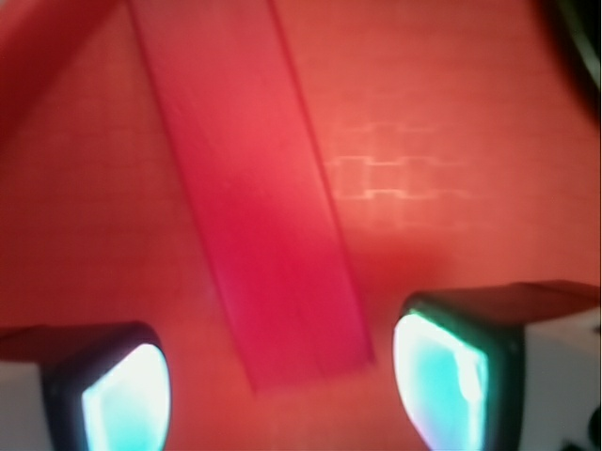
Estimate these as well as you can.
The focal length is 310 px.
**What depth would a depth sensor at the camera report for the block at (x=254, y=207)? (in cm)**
9.9

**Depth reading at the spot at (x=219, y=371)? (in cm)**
10.7

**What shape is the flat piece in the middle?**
A long rectangle.

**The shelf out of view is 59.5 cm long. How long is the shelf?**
59.5 cm

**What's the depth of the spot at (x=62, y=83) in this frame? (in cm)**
9.7

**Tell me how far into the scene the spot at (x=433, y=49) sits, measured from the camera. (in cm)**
10.0

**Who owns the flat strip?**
The photo can't tell.

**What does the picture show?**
A flat pinkish-red strip lies on a red-orange textured surface, with glowing gripper fingers at the lower left and right.

